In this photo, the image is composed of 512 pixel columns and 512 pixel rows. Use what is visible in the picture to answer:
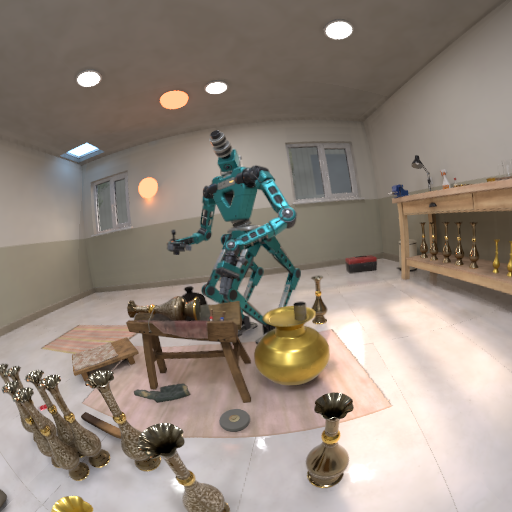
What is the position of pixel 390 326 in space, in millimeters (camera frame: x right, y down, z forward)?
(862, 452, 1225)

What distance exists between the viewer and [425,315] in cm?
122.4

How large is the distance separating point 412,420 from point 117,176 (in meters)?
4.48

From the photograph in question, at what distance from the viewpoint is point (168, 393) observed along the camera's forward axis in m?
0.86

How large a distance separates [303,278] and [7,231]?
3.96 meters

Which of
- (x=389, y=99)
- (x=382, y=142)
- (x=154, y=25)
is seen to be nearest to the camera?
(x=154, y=25)

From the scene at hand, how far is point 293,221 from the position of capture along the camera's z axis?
1019 mm

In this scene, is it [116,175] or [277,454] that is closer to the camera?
[277,454]

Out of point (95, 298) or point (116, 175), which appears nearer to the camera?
point (95, 298)

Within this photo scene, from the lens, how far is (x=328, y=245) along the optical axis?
3.37 metres

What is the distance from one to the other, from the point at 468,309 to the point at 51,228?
487.0 cm

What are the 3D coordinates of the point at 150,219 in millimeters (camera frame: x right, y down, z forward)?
(-1662, -575, 3268)

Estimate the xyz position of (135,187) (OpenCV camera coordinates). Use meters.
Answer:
(-1.957, -1.113, 3.200)

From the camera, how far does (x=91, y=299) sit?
2.88m

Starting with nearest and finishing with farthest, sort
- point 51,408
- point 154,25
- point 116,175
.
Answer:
point 51,408 < point 154,25 < point 116,175

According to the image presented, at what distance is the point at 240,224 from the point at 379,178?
9.703 ft

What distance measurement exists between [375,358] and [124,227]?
3.84 metres

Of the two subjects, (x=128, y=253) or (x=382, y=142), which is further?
(x=128, y=253)

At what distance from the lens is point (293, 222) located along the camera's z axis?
102.9 cm

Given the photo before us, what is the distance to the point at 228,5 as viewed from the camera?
894 mm

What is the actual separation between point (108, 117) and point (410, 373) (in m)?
3.65

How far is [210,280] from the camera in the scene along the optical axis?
1.32 meters

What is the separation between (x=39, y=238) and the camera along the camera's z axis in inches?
84.60
